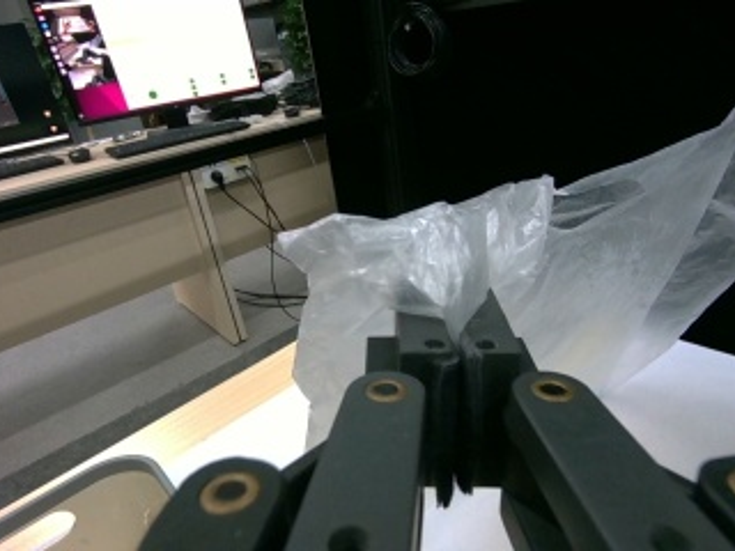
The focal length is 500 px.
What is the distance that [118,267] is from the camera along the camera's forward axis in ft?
5.29

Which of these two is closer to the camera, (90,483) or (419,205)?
(90,483)

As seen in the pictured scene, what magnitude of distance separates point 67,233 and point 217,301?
585 millimetres

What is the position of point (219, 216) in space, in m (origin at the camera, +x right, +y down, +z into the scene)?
(-0.507, -0.202, 1.754)

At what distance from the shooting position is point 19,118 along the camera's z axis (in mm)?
1650

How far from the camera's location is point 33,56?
5.305ft

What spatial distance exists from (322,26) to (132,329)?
5.075 feet

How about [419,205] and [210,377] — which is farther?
[210,377]

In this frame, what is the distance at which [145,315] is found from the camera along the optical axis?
2326 millimetres

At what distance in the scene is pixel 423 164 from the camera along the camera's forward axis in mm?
1550

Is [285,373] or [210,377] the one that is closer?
[285,373]

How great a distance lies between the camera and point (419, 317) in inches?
4.05

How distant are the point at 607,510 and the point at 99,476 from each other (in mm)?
381

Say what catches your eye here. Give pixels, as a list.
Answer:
- clear plastic bag [600,242]

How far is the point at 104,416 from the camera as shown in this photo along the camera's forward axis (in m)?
1.71

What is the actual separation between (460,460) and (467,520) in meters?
0.32

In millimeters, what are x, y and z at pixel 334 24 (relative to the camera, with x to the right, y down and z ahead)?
(-89, -687, 1365)

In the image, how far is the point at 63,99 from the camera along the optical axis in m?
1.68
